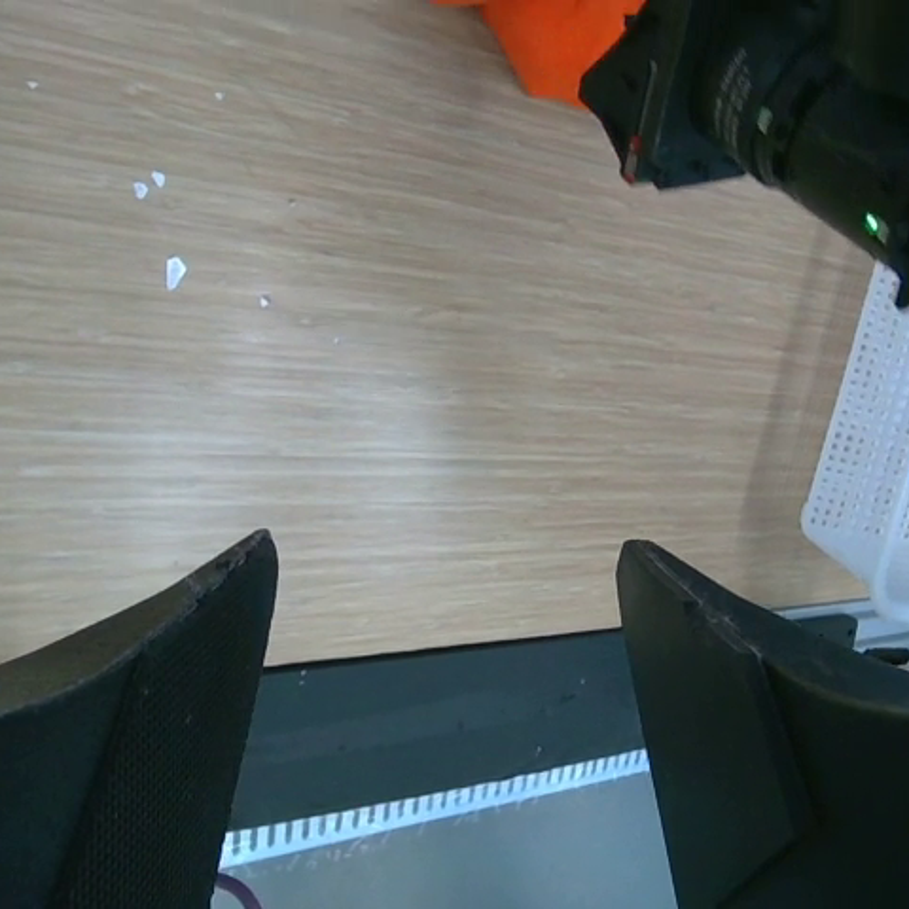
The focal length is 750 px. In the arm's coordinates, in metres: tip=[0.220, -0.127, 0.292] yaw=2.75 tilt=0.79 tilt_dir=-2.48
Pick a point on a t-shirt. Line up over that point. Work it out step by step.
T-shirt: pixel (563, 38)
Going straight down, the gripper lands at: (218, 392)
Error right in the picture ≈ 0.195 m
Error up in the picture ≈ 0.194 m
Picture right, in the arm's axes = (cos(yaw), sin(yaw)) = (cos(2.75), sin(2.75)) = (-0.924, 0.382)
Picture up, in the arm's axes = (-sin(yaw), cos(yaw)) = (-0.382, -0.924)
Move = error right × picture right + error up × picture up = 0.195 × (-0.924, 0.382) + 0.194 × (-0.382, -0.924) = (-0.254, -0.105) m
Goal = tip + move = (0.220, -0.127) + (-0.254, -0.105) = (-0.034, -0.232) m
Length of the move = √((-0.254)² + (-0.105)²) = 0.275 m
Lined up before the move (within 0.02 m)? 0.275 ≥ 0.02, so no
